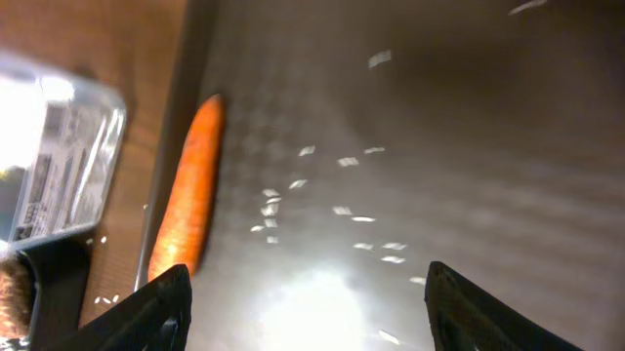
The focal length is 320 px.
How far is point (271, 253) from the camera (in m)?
0.21
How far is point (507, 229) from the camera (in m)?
0.18
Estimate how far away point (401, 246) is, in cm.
19.2
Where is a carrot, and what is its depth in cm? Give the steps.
Position in the image: (181, 238)
Edge pixels: (173, 184), (211, 196)
Span in pixels = √((211 - 173)² + (196 - 184)²) = 40 px
Physical span ≈ 2.5 cm
Distance from the camera = focal length × physical span / span in pixels = 320 × 2.5 / 40 = 20.0 cm
